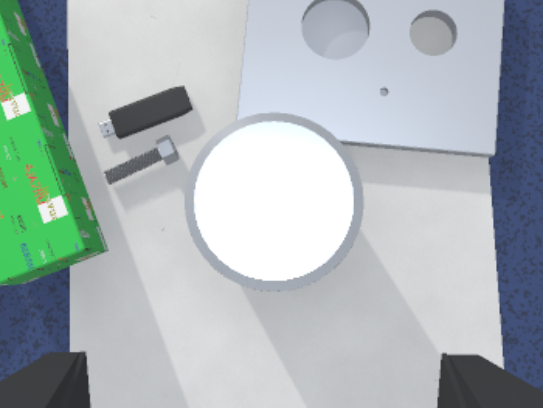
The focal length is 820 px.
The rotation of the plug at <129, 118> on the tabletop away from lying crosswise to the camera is 21°.
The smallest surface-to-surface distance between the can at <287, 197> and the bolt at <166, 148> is 0.024 m.
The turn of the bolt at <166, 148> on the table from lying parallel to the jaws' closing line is 25°.
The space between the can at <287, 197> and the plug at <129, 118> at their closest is 0.037 m.
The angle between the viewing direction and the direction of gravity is 4°.
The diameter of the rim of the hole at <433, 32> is 0.024 m.
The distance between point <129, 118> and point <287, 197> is 0.148 m.
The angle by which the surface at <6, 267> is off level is 1°.
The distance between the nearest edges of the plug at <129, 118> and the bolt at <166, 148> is 0.007 m.
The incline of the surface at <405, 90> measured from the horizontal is 0°.
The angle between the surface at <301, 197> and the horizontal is 0°.
